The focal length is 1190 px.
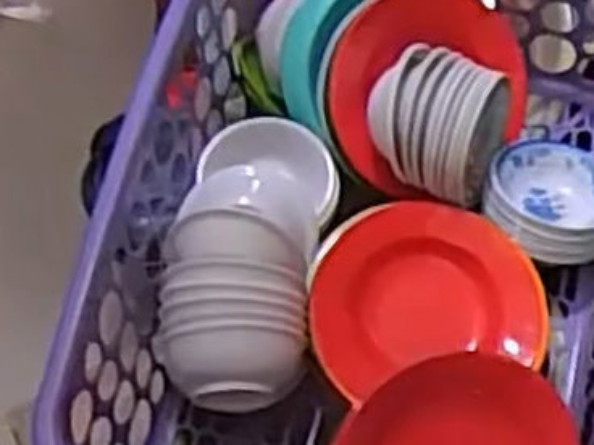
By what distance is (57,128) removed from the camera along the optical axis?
1.701 m

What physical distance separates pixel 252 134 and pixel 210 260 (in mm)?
119

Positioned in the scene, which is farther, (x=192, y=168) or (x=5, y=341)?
(x=5, y=341)

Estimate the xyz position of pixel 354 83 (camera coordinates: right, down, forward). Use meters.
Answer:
(0.037, -0.090, 0.766)

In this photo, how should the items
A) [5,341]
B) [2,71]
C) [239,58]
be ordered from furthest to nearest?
[2,71] → [5,341] → [239,58]

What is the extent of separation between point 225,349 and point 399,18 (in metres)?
0.249

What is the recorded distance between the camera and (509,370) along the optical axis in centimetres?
66.8

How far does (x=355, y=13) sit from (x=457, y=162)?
0.120 meters

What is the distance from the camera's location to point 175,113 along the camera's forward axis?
0.766 m

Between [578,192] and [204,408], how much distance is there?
28.1 cm

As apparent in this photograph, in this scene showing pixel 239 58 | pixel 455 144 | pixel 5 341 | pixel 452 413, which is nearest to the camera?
pixel 452 413

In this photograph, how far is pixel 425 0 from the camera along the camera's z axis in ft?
2.538

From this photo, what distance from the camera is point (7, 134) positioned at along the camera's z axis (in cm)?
171.9

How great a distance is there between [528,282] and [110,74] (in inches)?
52.52

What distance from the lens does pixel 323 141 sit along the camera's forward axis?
0.767 metres

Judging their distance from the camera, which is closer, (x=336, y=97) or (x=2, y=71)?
(x=336, y=97)

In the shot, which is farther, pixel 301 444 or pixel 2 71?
pixel 2 71

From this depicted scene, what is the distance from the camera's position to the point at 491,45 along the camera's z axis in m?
0.755

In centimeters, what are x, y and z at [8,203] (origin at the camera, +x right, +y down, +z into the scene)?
(-40.0, -2.5, 167.2)

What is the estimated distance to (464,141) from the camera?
0.740 m

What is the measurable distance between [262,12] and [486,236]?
0.226 m

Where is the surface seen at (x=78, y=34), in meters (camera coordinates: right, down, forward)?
(-0.354, -0.304, 1.953)

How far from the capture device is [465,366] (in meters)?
0.671
